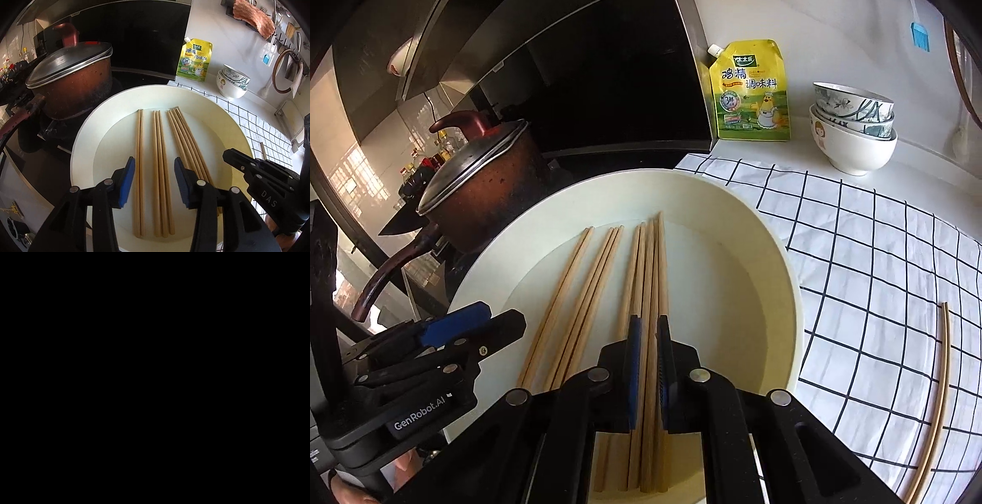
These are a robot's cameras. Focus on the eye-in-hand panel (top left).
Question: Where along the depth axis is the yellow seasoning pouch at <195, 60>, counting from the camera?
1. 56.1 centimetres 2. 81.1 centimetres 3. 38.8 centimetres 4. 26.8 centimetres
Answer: 3.

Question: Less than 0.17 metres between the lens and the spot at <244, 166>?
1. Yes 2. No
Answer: 1.

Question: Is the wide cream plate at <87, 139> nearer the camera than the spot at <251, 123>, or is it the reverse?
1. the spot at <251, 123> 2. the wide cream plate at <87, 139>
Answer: 2.

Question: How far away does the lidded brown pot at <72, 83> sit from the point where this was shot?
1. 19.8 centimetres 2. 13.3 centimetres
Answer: 2.

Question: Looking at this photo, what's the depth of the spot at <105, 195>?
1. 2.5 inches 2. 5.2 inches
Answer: 1.

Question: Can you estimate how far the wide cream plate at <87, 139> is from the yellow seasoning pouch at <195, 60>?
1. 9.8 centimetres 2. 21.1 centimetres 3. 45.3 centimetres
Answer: 3.

